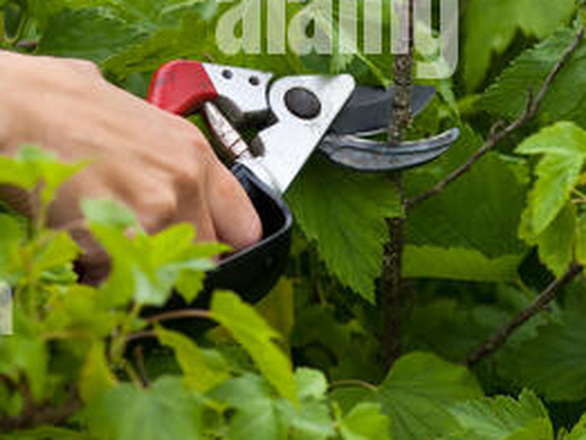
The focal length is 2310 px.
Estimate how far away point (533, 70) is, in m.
1.16
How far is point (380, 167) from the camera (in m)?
1.07
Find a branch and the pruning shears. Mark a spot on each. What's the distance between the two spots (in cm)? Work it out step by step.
Branch: pixel (513, 124), depth ≈ 112.5 cm
Pruning shears: pixel (284, 144), depth ≈ 106.2 cm
Offset in the image plane ≈ 11.0 cm
Depth offset = 112.5 - 106.2 = 6.3 cm
Straight-line distance = sqrt(offset in the image plane^2 + depth offset^2) = sqrt(11.0^2 + 6.3^2) = 12.7 cm
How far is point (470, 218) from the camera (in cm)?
120.7
